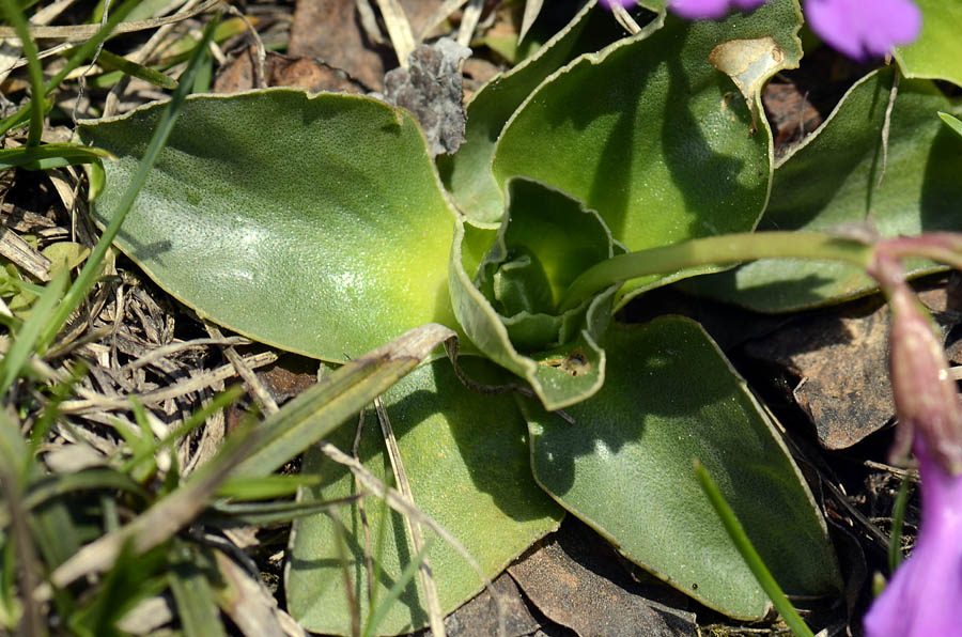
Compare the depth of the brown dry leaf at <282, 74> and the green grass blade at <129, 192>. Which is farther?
That's the brown dry leaf.

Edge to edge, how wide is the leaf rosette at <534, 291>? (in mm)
I'd put it at 17 millimetres.

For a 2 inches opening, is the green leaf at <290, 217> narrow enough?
Yes

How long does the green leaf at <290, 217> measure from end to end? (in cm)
4.2 centimetres or so.

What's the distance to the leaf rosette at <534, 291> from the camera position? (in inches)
5.9 inches, roughly.

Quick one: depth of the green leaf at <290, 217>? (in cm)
Maybe 15.2 centimetres.

